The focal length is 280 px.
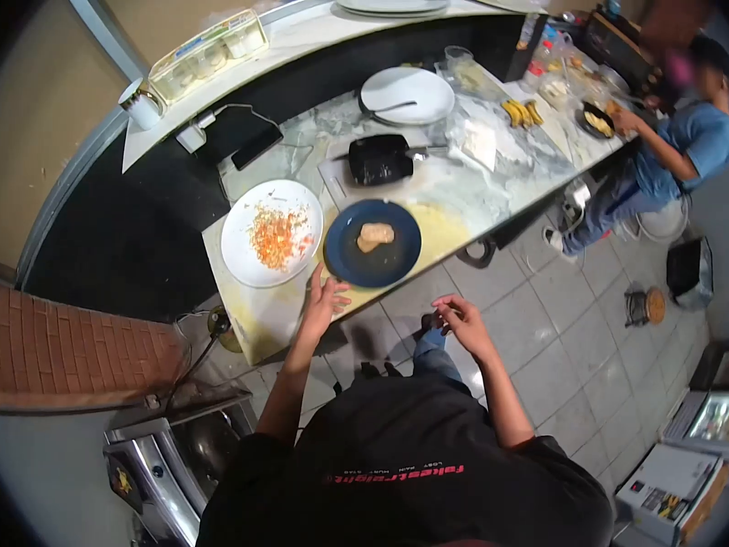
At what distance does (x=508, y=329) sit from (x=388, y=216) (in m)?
1.134

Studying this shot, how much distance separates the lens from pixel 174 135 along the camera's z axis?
463 millimetres

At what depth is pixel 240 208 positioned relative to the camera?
670mm

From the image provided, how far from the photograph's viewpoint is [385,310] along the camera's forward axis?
1491 millimetres

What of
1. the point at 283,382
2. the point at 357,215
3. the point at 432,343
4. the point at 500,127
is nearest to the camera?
the point at 283,382

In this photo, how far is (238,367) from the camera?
55.52 inches

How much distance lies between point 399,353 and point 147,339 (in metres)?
1.417

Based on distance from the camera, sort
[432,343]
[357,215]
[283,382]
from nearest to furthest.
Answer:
[283,382] < [357,215] < [432,343]

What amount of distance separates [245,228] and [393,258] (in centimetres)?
37.9

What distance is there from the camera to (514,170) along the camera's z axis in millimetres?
644

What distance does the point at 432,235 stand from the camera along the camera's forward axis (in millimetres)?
617

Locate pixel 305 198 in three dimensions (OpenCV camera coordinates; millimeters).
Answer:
(-144, -182, 654)

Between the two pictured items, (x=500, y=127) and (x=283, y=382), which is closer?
(x=283, y=382)

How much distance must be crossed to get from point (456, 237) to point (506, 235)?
3.575 feet

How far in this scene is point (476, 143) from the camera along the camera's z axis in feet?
2.107

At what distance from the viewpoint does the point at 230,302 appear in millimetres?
636

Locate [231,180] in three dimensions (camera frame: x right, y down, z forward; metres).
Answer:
(-0.390, -0.271, 0.722)

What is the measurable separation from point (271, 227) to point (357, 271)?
230 millimetres

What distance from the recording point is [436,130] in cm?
68.3

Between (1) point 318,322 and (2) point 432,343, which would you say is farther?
(2) point 432,343

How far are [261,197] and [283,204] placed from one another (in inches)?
2.76

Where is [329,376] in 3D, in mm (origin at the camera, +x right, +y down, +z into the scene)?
(-198, 560, 1458)
